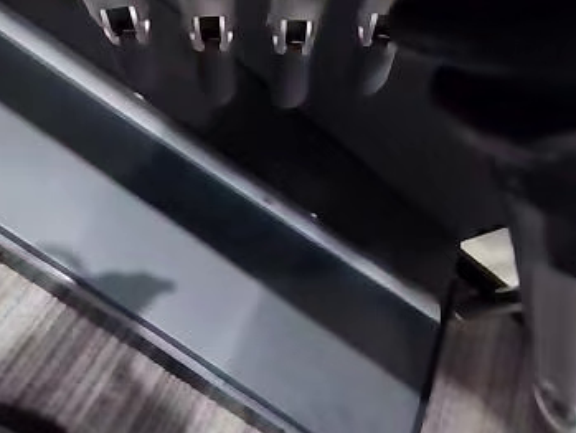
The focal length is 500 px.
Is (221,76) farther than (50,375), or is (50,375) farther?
(50,375)

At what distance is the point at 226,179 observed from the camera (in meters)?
0.563

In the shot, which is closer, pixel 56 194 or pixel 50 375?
pixel 56 194

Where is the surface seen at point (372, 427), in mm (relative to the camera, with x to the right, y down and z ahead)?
(89, 224, 541)

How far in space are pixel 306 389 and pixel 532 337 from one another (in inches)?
17.75

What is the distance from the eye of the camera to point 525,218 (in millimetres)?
81

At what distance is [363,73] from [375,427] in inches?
18.99

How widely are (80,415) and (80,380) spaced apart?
0.036 m

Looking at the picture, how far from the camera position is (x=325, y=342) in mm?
551

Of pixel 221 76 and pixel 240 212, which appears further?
pixel 240 212

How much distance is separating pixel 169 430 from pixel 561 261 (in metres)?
0.584

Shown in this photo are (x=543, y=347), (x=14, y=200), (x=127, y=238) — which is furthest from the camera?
(x=127, y=238)

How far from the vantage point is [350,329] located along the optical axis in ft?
1.880

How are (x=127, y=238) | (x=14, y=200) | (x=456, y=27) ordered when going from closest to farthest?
(x=456, y=27) → (x=14, y=200) → (x=127, y=238)

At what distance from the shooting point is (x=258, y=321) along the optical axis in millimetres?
524

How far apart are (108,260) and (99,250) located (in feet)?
0.041

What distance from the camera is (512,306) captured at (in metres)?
0.731

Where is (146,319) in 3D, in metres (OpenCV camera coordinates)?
(-0.134, 0.097, 0.470)

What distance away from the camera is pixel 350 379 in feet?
1.806

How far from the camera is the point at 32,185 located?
0.458 metres

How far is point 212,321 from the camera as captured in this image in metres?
0.500

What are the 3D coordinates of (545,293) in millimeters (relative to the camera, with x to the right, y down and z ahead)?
(44, 13, 88)

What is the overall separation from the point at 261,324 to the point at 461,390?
43.9 cm
